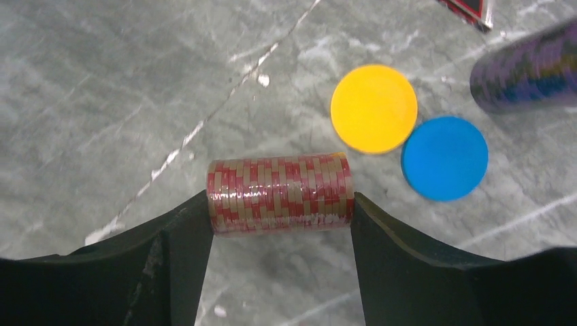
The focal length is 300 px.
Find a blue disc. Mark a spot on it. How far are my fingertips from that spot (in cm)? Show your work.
Where the fingertips would meet: at (282, 198), depth ~ 14.9 cm
Blue disc: at (446, 151), depth ~ 17.0 cm
Ahead = object depth - fingertip depth = 17.0 - 14.9 = 2.1 cm
Right of the fingertips ~ 9.4 cm
Down from the fingertips ~ -2.5 cm
Total distance = sqrt(ahead**2 + right**2 + down**2) = sqrt(2.1**2 + 9.4**2 + (-2.5)**2) = 10.0 cm
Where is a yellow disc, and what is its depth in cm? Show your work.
Position in the image: (373, 103)
Opposite edges: (374, 65), (374, 153)
Size in the image = 153 - 65 = 88 px
Physical size ~ 4.9 cm
Depth = focal length * physical size / size in the image = 300 * 4.9 / 88 = 16.7 cm
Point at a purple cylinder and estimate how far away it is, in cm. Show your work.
Position in the image: (523, 75)
Opposite edges: (522, 38), (529, 109)
Size in the image = sqrt((529 - 522)**2 + (109 - 38)**2) = 71 px
Physical size ~ 3.5 cm
Depth = focal length * physical size / size in the image = 300 * 3.5 / 71 = 14.8 cm
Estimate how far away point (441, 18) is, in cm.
17.0
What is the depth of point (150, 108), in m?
0.170
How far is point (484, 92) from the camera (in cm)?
16.4
